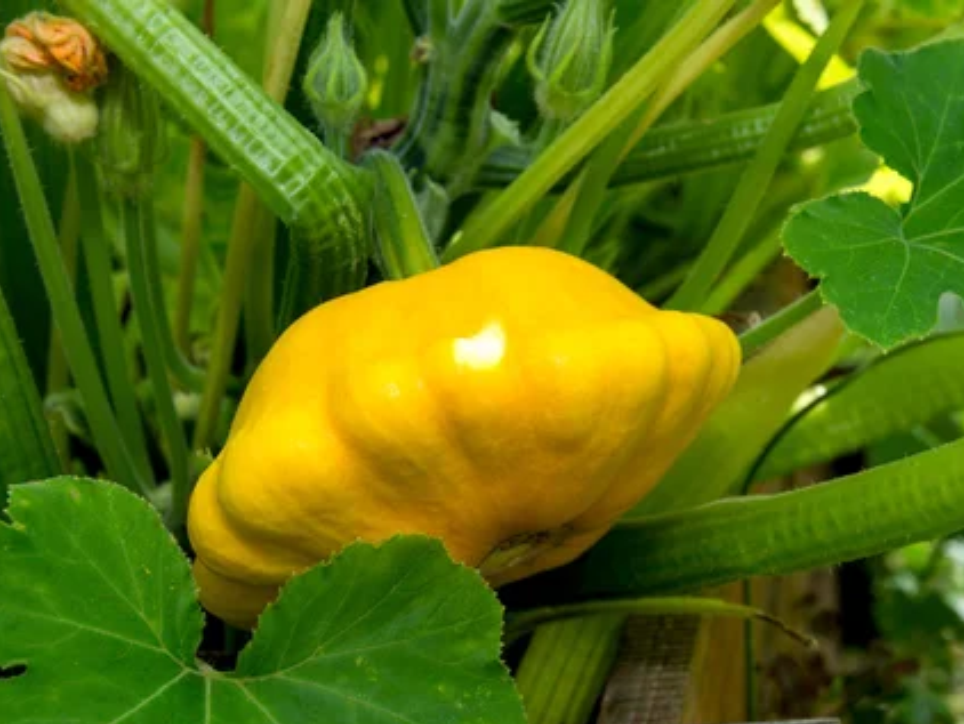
Camera distance of the wooden plank at pixel (677, 674)? Tell me briefly.
658mm from the camera.
Camera distance of the green plant stalk at pixel (108, 314)? Tell me briefly.
655mm from the camera.
Camera distance of the point at (654, 245)? Tell me briefly.
868mm from the camera.
